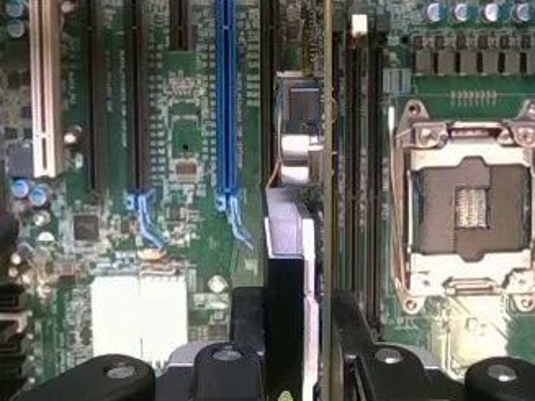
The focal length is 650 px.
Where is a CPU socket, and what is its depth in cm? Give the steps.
Location: (468, 210)
Opposite edges: (472, 121), (472, 293)
Apparent span = 293 − 121 = 172 px
Physical span ≈ 8.2 cm
Distance = focal length × physical span / apparent span = 650 × 8.2 / 172 = 31.0 cm
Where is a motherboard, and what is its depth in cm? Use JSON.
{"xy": [167, 38], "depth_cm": 29.5}
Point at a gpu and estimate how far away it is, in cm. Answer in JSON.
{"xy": [288, 252], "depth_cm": 13.9}
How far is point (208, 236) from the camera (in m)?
0.304
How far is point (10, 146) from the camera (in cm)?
29.5
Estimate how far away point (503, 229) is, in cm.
30.4
